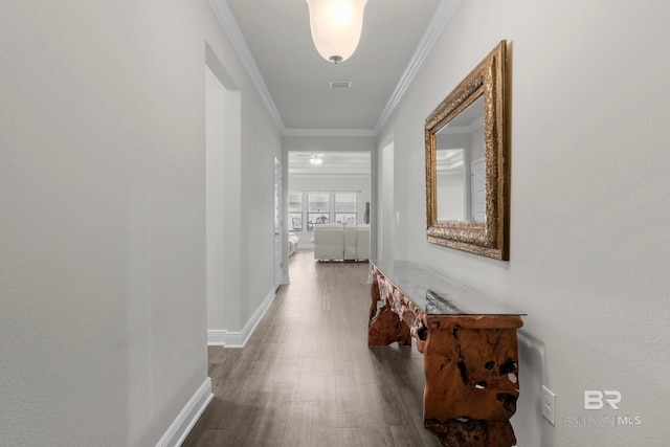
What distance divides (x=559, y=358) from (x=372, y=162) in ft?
16.2

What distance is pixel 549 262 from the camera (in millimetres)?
1384

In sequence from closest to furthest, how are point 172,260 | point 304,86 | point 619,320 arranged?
point 619,320 < point 172,260 < point 304,86

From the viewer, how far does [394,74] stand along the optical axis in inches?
144

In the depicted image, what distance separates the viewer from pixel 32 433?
924 millimetres

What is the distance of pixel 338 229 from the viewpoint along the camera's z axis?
8.62m

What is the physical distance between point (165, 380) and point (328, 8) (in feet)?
5.94

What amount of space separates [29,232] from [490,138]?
5.98 ft

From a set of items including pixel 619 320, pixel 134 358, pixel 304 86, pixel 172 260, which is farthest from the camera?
pixel 304 86

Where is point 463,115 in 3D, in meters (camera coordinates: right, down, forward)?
(0.77, -0.65, 2.20)

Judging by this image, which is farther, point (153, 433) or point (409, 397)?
point (409, 397)

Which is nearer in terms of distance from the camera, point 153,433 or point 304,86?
point 153,433

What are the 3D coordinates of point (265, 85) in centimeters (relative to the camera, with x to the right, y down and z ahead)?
(-75, -149, 393)

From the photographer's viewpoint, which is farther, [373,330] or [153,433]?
[373,330]

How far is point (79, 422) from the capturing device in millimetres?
1083

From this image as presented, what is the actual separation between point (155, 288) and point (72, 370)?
523 millimetres

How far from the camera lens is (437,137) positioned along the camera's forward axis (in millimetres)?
2721

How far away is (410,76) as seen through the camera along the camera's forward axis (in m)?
3.48

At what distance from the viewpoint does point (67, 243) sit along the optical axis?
1038mm

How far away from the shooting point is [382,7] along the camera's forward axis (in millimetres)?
2486

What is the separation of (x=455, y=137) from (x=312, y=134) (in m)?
3.90

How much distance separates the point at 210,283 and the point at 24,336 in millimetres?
2313

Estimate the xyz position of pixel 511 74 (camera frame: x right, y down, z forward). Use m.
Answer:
(0.81, -0.68, 1.67)
